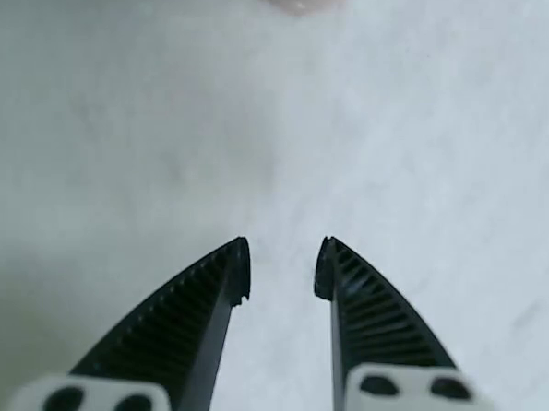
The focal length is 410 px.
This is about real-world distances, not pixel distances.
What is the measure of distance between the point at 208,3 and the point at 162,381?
126 millimetres

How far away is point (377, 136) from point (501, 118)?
0.058 meters

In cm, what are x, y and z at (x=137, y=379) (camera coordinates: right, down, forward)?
(-2.6, 3.3, 8.1)

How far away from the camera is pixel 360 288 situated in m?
0.107

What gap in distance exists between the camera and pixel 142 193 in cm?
14.9

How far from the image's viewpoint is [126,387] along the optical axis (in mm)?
76

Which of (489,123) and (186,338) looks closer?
(186,338)

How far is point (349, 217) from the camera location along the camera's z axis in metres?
0.165

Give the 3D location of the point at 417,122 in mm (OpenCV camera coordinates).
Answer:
(58, -34, 168)

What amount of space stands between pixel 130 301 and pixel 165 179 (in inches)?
1.81

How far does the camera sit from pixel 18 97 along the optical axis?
0.454ft

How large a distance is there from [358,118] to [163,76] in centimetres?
7.4

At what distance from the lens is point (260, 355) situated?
0.534 ft

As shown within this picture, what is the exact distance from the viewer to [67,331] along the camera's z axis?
14.7 centimetres

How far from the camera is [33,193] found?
0.142 metres

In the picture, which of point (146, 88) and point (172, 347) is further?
point (146, 88)

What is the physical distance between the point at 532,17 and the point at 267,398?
0.195 m

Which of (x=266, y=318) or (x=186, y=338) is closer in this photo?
(x=186, y=338)

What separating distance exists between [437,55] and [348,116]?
0.151 feet

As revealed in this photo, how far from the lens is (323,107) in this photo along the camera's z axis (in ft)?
0.524

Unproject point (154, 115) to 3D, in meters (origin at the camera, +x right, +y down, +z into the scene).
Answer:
(-0.042, -0.032, 0.147)
